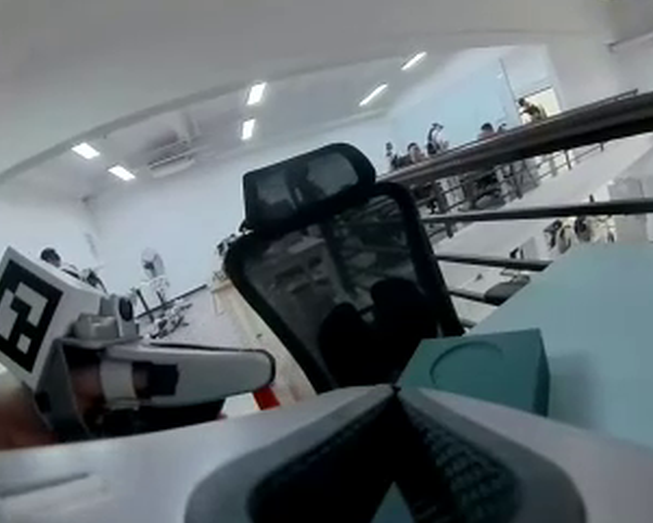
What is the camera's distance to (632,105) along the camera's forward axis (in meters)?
0.41

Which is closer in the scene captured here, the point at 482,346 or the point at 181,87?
the point at 482,346

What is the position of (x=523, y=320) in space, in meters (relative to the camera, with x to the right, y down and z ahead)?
(0.302, 0.098, 0.448)

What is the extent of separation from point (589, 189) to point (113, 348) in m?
4.97

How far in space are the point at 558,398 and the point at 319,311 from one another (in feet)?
1.91

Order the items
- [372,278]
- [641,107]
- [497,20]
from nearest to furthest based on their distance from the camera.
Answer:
[641,107]
[372,278]
[497,20]

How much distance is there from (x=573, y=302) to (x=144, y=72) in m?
3.10

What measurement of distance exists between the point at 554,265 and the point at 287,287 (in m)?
0.60

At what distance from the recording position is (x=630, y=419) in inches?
8.41

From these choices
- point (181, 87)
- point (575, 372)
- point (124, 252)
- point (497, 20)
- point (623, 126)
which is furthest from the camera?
point (124, 252)

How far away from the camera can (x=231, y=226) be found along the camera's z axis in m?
5.52

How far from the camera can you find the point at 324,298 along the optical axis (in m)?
0.82

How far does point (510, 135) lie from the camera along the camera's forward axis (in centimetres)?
72.8

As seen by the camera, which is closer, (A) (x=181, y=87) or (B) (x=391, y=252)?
(B) (x=391, y=252)

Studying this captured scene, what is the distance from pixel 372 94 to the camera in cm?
502.5

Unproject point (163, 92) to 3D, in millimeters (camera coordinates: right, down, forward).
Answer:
(-1349, -1302, 2385)

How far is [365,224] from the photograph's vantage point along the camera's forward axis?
2.877 ft

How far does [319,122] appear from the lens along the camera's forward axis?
4.99 metres

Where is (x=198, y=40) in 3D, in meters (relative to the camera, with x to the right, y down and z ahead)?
(-1.149, -1.798, 2.397)

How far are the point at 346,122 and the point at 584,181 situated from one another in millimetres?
3802

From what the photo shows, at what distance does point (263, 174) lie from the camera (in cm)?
80.1

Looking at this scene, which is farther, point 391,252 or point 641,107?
point 391,252

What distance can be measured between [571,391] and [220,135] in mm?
5659
